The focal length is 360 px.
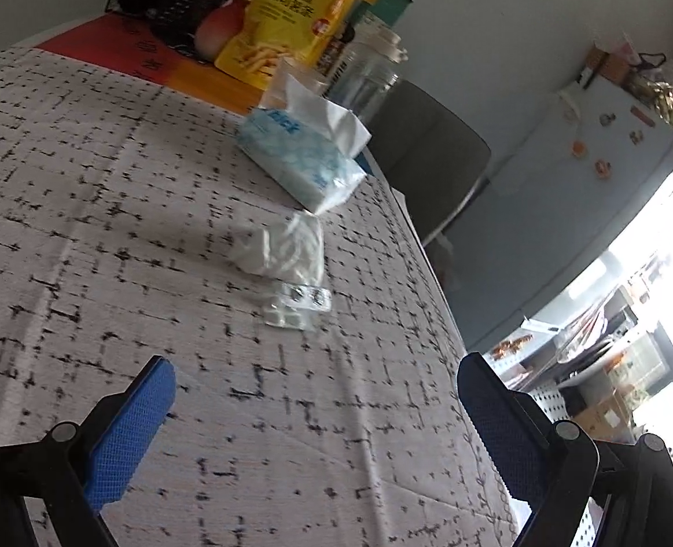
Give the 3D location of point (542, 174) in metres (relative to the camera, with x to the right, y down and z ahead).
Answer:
(0.746, -0.344, 1.093)

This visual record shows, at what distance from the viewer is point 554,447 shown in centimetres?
6.6

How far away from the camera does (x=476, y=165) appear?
82.3 cm

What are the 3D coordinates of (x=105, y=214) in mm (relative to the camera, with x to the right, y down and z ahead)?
(-177, -44, 230)

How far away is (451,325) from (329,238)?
0.612ft

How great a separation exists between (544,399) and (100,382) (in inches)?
106.98

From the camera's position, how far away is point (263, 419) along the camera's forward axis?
0.209 metres

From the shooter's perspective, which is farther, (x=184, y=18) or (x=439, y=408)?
(x=184, y=18)

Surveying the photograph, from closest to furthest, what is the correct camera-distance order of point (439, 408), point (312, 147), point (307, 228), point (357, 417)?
point (357, 417)
point (307, 228)
point (439, 408)
point (312, 147)

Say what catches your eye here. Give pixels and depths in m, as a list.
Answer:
- blue tissue pack [304, 160]: 0.382 m
- empty pill blister pack [297, 302]: 0.272 m
- yellow snack bag [290, 24]: 0.532 m
- crumpled white tissue [282, 250]: 0.267 m
- patterned tablecloth [25, 235]: 0.173 m

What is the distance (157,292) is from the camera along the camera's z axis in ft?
0.724

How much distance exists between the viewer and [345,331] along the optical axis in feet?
1.009

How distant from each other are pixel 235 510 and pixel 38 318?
15.7 cm

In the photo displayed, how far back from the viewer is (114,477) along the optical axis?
0.063 m

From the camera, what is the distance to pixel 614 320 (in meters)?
1.451

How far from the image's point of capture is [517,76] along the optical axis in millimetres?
978

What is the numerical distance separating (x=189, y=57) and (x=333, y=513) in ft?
2.340

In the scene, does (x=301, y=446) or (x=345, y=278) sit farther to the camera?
(x=345, y=278)
